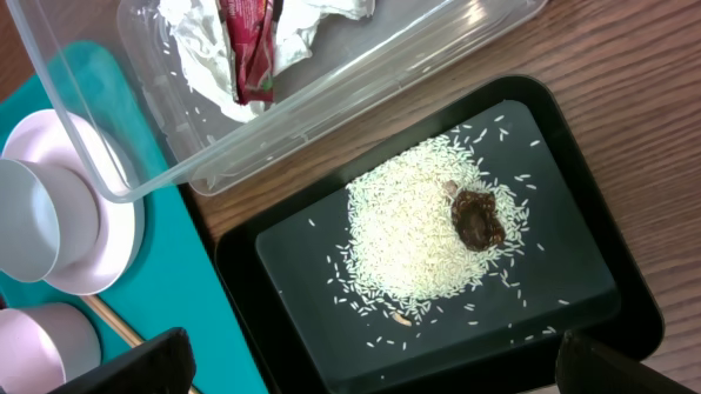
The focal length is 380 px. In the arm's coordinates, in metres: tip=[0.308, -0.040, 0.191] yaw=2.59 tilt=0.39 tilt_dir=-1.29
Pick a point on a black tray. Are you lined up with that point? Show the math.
Black tray: at (346, 381)
Going straight down, the gripper lands at: (450, 217)
Offset right in the picture ≈ -0.085 m
Offset up in the picture ≈ -0.153 m
Picture right, in the arm's axes = (cos(yaw), sin(yaw)) = (cos(2.59), sin(2.59)) = (-0.852, 0.524)
Picture up, in the arm's axes = (-sin(yaw), cos(yaw)) = (-0.524, -0.852)
Move = offset right × picture right + offset up × picture up = -0.085 × (-0.852, 0.524) + (-0.153) × (-0.524, -0.852) = (0.153, 0.086) m
New position = tip + move = (0.308, -0.040) + (0.153, 0.086) = (0.461, 0.046) m
Distance to move = √(0.153² + 0.086²) = 0.176 m
Lined up (within 0.02 m)? 0.176 ≥ 0.02, so no
